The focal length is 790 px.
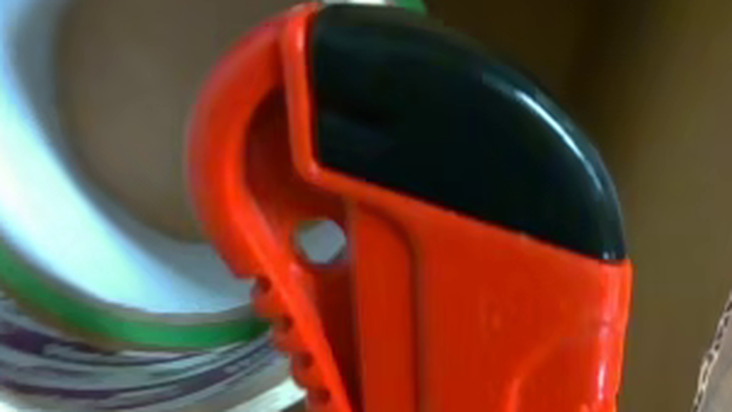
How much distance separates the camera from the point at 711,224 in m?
0.116

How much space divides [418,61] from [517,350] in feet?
0.087

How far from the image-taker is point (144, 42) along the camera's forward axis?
18.8cm

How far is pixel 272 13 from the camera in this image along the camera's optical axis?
0.610 ft

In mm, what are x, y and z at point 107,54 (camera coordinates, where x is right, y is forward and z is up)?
(-56, 188, 33)

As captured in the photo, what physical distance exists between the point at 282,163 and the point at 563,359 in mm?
30

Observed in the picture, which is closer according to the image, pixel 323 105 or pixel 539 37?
pixel 323 105

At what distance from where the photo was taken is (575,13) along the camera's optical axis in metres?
0.183

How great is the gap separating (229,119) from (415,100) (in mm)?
16

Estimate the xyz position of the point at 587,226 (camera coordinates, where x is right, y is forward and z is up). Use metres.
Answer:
(0.019, 0.066, -0.002)

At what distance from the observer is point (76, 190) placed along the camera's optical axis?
0.186m

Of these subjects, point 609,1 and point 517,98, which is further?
point 609,1

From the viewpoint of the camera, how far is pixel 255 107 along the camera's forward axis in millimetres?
70

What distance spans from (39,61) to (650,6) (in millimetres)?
130

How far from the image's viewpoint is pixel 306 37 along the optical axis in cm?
6.8

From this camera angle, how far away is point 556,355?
0.068 metres

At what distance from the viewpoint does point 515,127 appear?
0.065 meters

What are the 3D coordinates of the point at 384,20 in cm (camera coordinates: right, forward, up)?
(0.2, 6.7, 1.5)

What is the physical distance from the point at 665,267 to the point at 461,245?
7.4cm

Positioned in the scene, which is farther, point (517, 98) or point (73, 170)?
point (73, 170)
